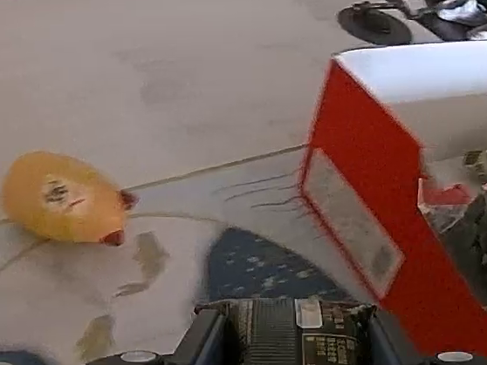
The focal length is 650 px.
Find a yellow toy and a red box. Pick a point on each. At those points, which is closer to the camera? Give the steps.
Yellow toy: pixel (57, 197), depth ≈ 34.1 cm
Red box: pixel (444, 98), depth ≈ 46.3 cm
Comparison: 34.1 < 46.3
Answer: yellow toy
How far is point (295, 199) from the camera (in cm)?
44.7
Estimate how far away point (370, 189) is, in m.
0.377
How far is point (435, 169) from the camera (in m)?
0.498
